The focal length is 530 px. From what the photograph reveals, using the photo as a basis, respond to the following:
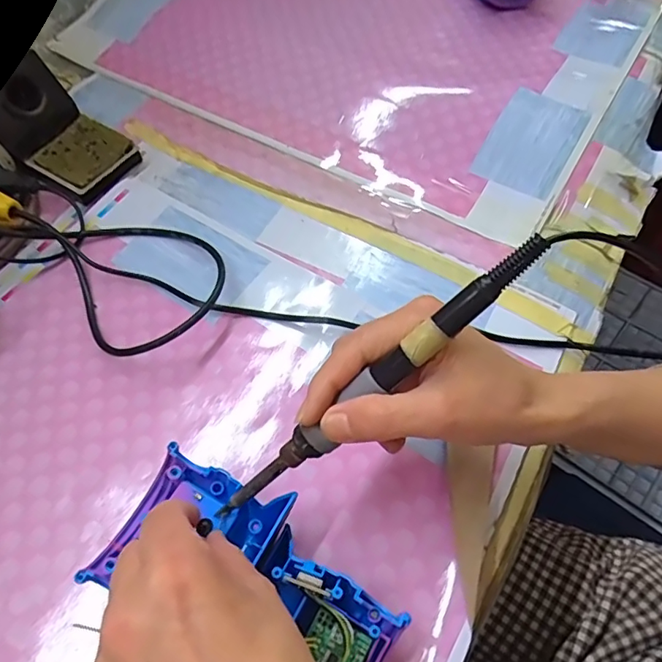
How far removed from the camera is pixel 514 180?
1.455 feet

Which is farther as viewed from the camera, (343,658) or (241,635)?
(343,658)

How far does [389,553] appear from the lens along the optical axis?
0.30 meters

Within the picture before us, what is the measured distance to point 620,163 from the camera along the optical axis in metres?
0.44

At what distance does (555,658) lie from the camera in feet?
1.31

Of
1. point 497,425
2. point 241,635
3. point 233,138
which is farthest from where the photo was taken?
point 233,138

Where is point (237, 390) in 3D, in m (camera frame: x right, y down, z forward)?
(-0.063, 0.040, 0.359)

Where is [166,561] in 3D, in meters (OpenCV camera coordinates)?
(-0.060, 0.084, 0.193)

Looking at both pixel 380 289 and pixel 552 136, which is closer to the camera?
pixel 380 289

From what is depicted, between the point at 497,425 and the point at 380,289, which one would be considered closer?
the point at 497,425

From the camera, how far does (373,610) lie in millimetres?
265

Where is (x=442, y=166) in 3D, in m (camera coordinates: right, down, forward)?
(0.097, -0.143, 0.458)

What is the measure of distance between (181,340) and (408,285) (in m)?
0.17

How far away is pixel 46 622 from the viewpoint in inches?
11.52

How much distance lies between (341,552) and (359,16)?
526mm

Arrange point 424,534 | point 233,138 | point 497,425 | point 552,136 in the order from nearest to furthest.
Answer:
1. point 497,425
2. point 424,534
3. point 552,136
4. point 233,138

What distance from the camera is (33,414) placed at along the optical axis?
35.4cm

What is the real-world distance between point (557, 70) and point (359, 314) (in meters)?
0.33

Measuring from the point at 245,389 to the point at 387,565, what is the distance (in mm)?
143

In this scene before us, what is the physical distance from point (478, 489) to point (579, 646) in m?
0.20

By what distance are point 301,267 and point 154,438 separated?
16.2 centimetres

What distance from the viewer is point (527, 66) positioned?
50.2cm

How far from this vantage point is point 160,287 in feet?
1.32
